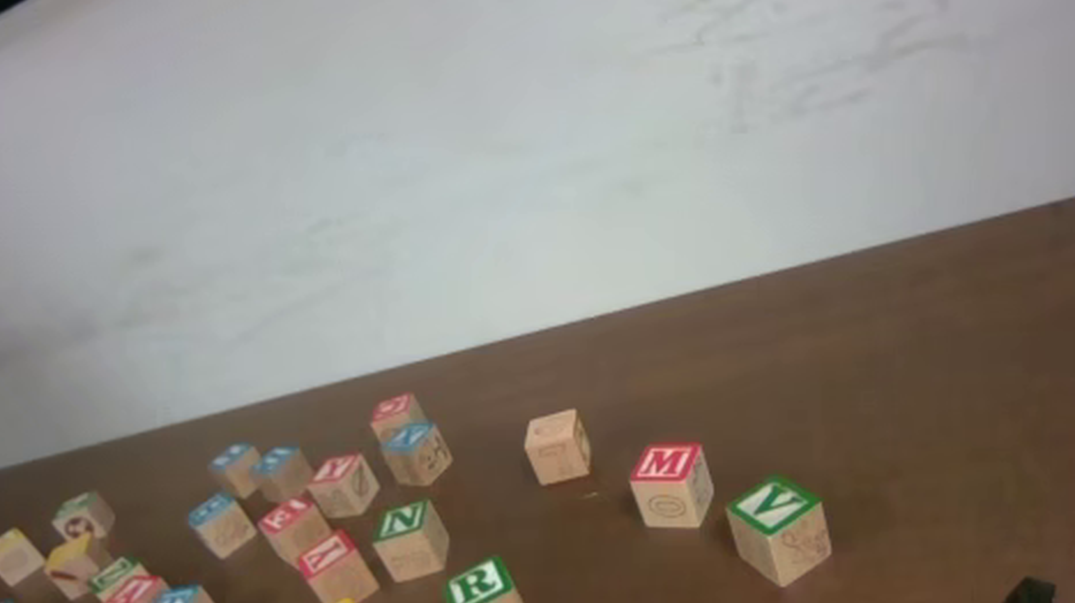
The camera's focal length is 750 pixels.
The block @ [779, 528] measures 42 mm across.
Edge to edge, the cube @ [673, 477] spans 39 mm.
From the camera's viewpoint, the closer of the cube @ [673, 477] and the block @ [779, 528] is the block.
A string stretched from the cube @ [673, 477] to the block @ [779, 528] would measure 67 mm.
